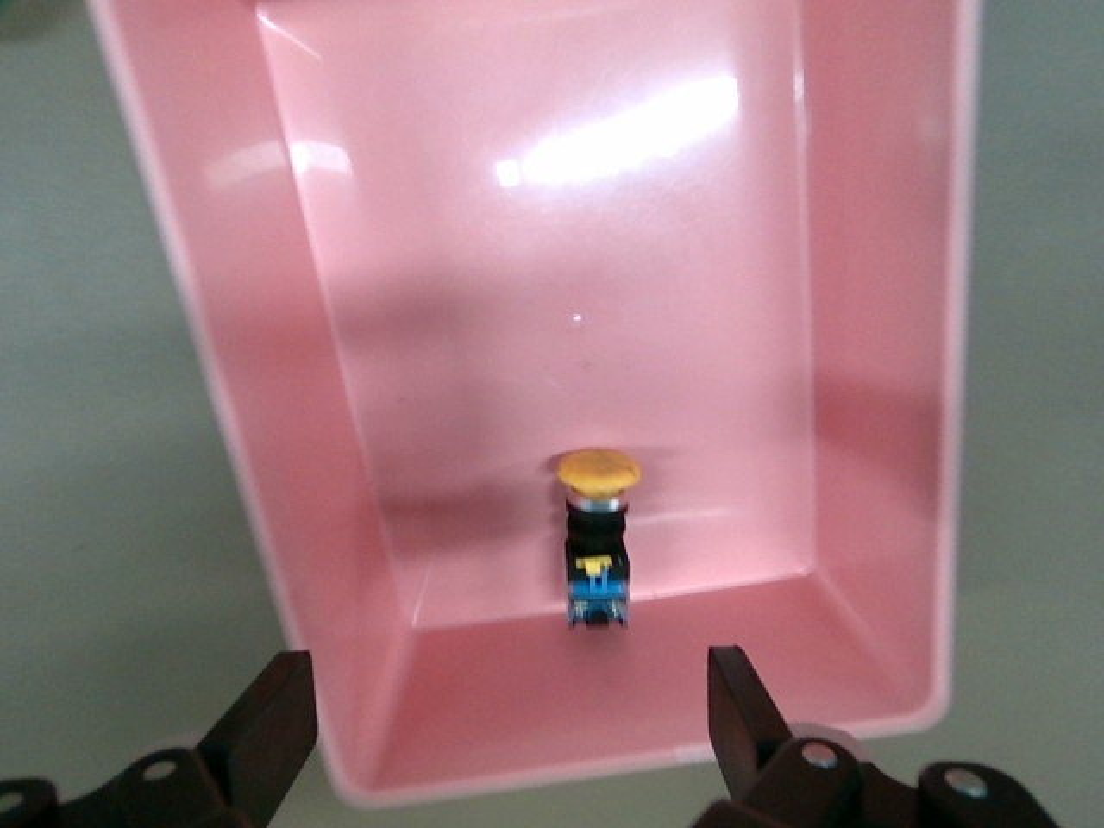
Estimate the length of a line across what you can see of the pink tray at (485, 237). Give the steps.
Real size ≈ 25.2 cm
Opposite edges: (214, 401), (959, 401)
Size in pixels = 959 − 214 = 745 px
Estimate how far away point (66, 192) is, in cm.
28.6
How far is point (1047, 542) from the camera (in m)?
0.35
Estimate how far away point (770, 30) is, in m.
0.28
